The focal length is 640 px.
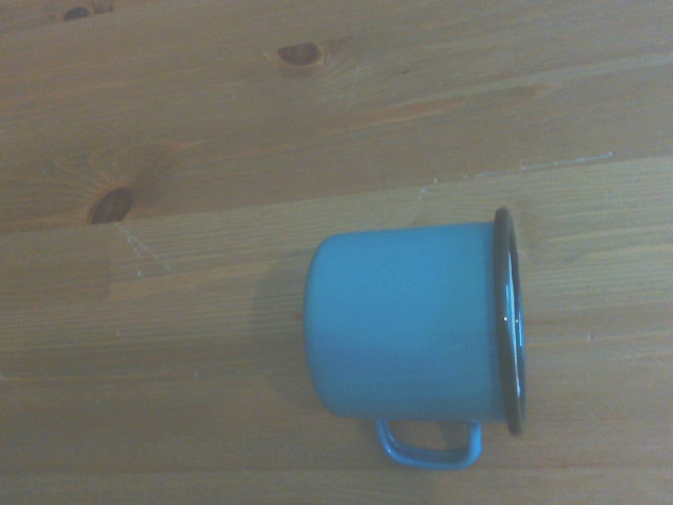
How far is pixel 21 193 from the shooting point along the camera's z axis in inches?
15.78

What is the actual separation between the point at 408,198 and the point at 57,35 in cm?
26.1

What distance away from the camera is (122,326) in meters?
0.361

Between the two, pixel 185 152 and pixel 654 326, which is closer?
pixel 654 326

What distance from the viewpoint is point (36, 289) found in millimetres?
382

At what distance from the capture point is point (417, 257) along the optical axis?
0.820 ft

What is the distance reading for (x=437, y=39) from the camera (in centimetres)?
35.2

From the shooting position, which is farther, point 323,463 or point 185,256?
point 185,256

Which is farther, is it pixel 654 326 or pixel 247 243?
pixel 247 243

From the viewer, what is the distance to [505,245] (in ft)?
0.781

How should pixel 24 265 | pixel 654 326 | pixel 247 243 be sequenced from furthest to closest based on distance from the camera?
pixel 24 265, pixel 247 243, pixel 654 326

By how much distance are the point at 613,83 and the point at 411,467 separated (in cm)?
21.1

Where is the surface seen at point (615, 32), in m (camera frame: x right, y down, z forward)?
(0.140, -0.111, 0.327)

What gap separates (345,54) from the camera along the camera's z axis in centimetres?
36.5

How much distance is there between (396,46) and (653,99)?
134 mm

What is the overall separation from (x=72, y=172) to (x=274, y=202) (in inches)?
5.28

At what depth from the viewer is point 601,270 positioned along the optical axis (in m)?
0.302

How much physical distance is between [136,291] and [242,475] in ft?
0.389

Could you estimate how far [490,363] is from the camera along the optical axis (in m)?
0.234

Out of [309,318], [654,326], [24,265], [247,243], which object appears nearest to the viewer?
[309,318]

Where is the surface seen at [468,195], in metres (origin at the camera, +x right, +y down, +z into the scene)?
(0.067, -0.029, 0.327)

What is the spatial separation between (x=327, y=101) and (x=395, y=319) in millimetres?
164

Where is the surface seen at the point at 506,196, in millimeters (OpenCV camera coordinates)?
(85, -28, 321)
